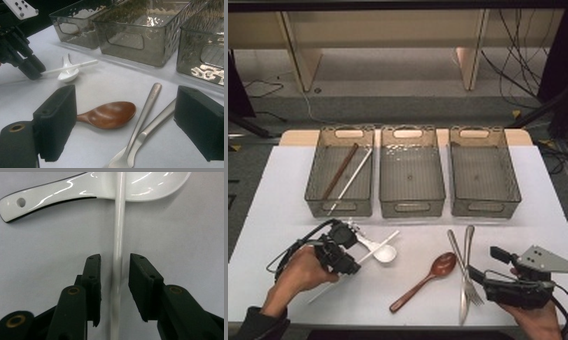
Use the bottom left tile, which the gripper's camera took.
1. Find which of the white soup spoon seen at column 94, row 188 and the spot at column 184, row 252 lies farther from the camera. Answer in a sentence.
Comparing the white soup spoon seen at column 94, row 188 with the spot at column 184, row 252, the object at greater depth is the spot at column 184, row 252.
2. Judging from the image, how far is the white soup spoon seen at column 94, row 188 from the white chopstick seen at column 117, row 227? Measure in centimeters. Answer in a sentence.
The 3D distance between the white soup spoon seen at column 94, row 188 and the white chopstick seen at column 117, row 227 comes to 3.4 centimeters.
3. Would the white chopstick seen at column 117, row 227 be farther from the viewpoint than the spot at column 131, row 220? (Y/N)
N
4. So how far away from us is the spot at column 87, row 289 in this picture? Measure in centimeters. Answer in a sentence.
The spot at column 87, row 289 lies at roughly 6.9 centimeters from the camera.
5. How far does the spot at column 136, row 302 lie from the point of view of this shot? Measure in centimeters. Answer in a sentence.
In this image, the depth of the spot at column 136, row 302 is roughly 8.6 centimeters.
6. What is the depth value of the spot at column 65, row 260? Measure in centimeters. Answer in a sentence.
The spot at column 65, row 260 sits 11.1 centimeters from the camera.
